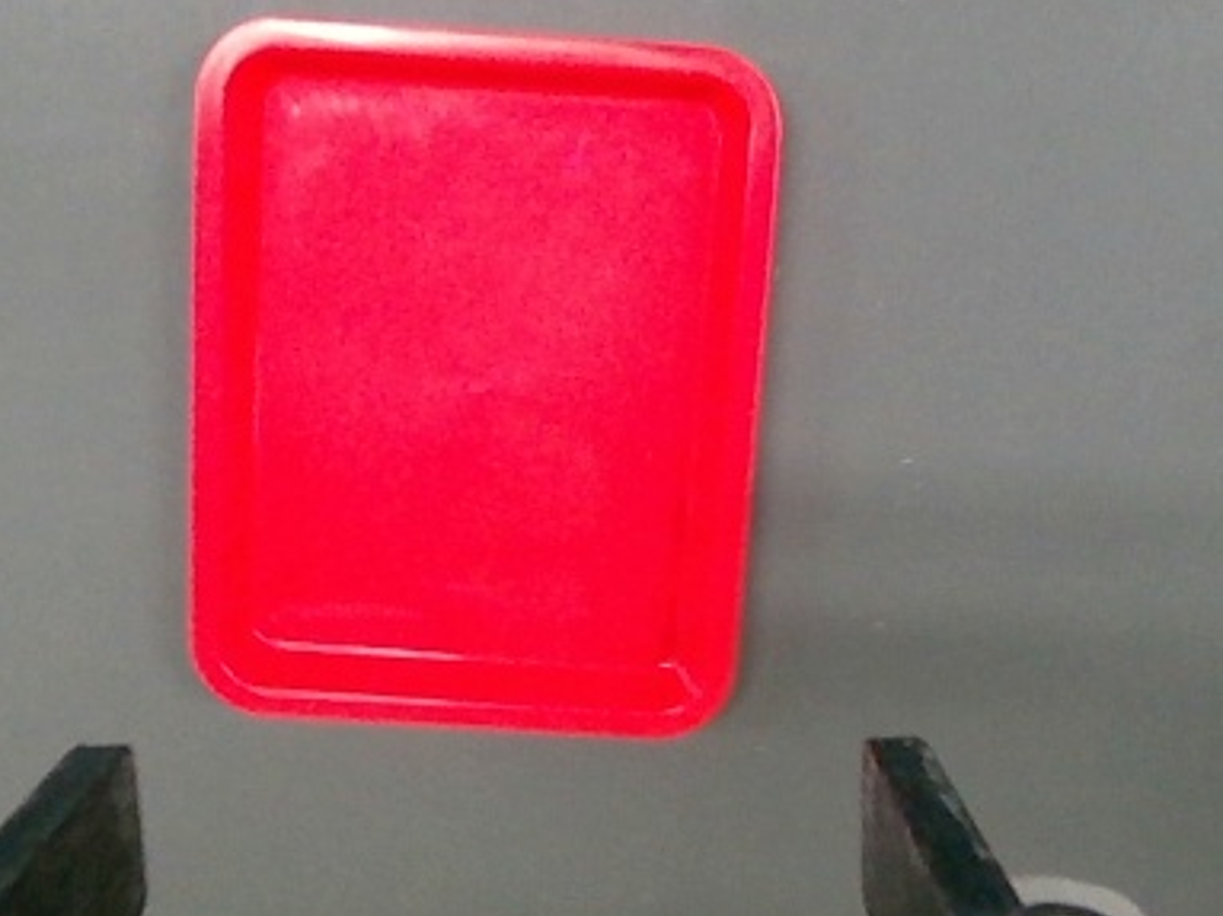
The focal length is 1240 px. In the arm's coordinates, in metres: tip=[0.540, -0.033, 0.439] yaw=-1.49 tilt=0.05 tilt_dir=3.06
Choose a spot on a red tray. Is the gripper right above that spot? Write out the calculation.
Red tray: pixel (480, 375)
Where the gripper would land: (571, 358)
Offset right in the picture ≈ -0.045 m
Offset up in the picture ≈ -0.007 m
Picture right, in the arm's axes = (cos(yaw), sin(yaw)) = (cos(-1.49), sin(-1.49)) = (0.081, -0.997)
Picture up, in the arm's axes = (-sin(yaw), cos(yaw)) = (0.997, 0.081)
Move = offset right × picture right + offset up × picture up = -0.045 × (0.081, -0.997) + (-0.007) × (0.997, 0.081) = (-0.011, 0.044) m
New position = tip + move = (0.540, -0.033) + (-0.011, 0.044) = (0.529, 0.011) m
Distance to move = √((-0.011)² + 0.044²) = 0.045 m
Lined up (within 0.02 m)? 0.045 ≥ 0.02, so no
